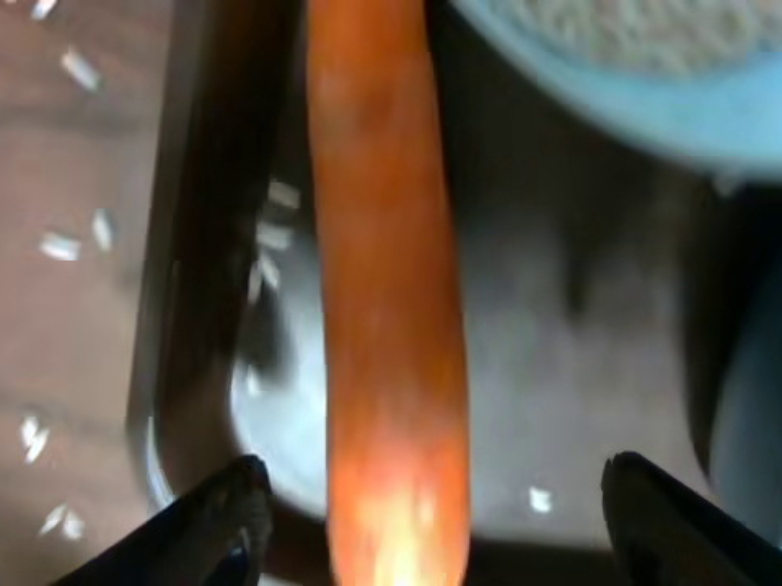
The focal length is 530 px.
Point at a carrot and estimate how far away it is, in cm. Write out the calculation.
Location: (395, 349)
Edge pixels: (322, 295), (456, 289)
Span in pixels = √((456 − 322)² + (295 − 289)²) = 134 px
Real span ≈ 2.2 cm
Depth = focal length × real span / span in pixels = 530 × 2.2 / 134 = 8.7 cm
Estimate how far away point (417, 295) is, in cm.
8.5
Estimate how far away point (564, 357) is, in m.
0.12
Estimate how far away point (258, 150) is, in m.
0.09
